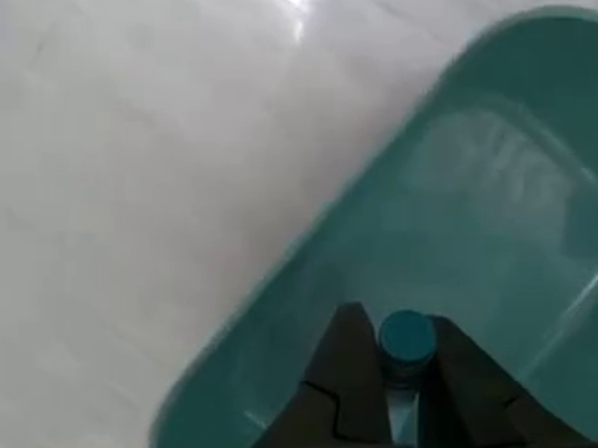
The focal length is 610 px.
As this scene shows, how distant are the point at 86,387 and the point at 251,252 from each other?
0.070 m

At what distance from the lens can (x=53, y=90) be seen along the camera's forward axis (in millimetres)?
187

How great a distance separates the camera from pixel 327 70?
0.603 feet

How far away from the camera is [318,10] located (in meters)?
0.182

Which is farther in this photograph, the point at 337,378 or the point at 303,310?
the point at 303,310

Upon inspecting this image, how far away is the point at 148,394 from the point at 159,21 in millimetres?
117

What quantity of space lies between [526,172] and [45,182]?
0.488ft

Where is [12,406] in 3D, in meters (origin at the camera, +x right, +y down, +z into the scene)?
(-0.093, 0.059, 0.200)

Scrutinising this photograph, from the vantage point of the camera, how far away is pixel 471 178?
7.36 inches

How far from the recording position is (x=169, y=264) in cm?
19.3

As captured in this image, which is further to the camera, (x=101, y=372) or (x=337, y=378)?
(x=101, y=372)

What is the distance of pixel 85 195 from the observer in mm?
191

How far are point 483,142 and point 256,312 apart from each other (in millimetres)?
87

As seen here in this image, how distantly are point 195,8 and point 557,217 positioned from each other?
129mm

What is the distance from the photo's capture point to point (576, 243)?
189 millimetres

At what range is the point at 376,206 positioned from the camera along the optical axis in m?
0.186

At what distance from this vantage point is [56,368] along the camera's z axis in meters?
0.198

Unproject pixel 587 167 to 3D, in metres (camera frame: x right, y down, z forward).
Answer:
(0.090, -0.018, 0.184)

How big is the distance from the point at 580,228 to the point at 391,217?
0.202 ft

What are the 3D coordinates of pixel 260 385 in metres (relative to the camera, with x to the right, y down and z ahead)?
(-0.011, 0.049, 0.182)
